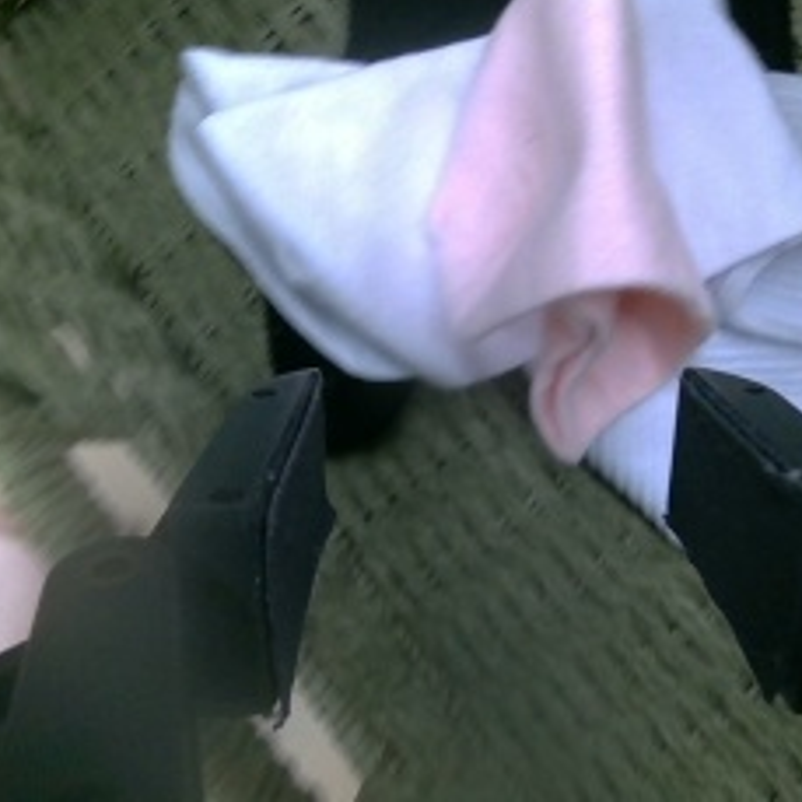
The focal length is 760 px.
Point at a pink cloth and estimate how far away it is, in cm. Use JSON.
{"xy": [562, 250], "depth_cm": 13.5}
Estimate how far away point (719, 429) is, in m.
0.089
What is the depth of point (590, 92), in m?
0.140
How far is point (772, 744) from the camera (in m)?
0.202
